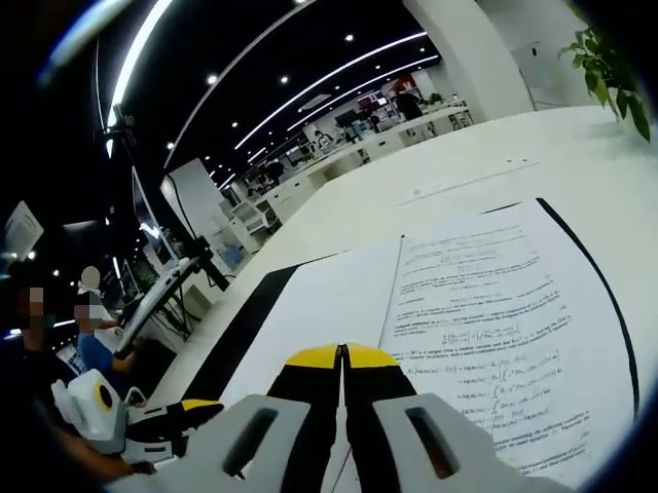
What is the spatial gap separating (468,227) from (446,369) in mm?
157

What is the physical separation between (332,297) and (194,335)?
36.7 cm

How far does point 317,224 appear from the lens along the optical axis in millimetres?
530

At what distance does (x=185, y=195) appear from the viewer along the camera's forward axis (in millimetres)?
3606

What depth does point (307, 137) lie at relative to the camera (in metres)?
5.29

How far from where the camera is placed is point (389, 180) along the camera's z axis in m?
0.54

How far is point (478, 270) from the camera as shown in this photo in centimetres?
15.4

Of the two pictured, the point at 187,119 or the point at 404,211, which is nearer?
the point at 404,211

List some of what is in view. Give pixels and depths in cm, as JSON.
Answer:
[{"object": "blank page", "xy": [319, 298], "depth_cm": 25.6}, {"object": "printed page", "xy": [504, 308], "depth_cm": 11.3}]

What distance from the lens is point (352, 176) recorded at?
0.85 meters

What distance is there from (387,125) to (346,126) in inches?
81.49

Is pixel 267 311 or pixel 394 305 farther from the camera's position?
pixel 267 311

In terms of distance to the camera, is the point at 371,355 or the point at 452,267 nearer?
the point at 371,355

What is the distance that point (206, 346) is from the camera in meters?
0.31

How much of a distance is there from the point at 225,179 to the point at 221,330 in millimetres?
6018

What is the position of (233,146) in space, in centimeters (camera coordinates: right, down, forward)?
(-275.8, -280.7, 480.4)

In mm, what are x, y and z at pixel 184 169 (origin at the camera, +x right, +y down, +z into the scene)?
(-3393, -1816, 3679)

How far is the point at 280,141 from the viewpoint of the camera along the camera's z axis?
5.36 m
